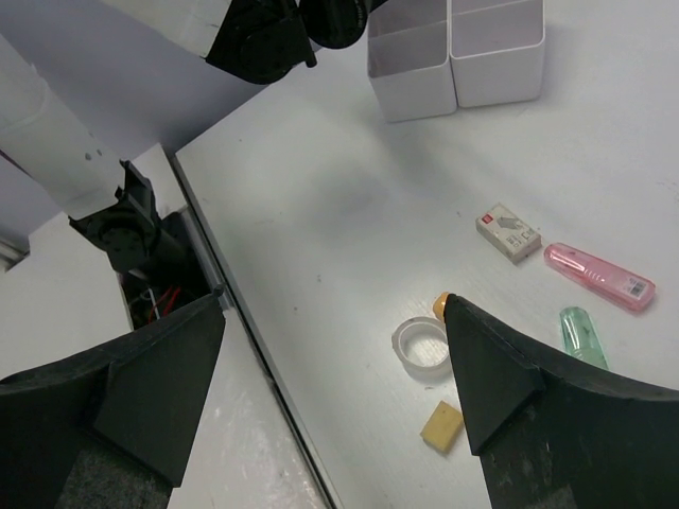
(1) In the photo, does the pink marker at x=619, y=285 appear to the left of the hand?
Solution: no
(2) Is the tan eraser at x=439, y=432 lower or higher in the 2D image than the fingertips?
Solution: In the 2D image, the tan eraser at x=439, y=432 appears lower than the fingertips.
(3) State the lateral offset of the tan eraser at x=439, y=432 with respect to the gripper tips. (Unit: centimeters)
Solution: Approximately 7.5 centimeters to the right.
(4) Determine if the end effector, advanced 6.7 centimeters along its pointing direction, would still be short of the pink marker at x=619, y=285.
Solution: yes
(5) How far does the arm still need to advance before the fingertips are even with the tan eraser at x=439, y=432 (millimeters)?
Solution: Roughly 17 millimeters ahead of the tips.
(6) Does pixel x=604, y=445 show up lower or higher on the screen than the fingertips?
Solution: Pixel x=604, y=445 is lower in the picture.
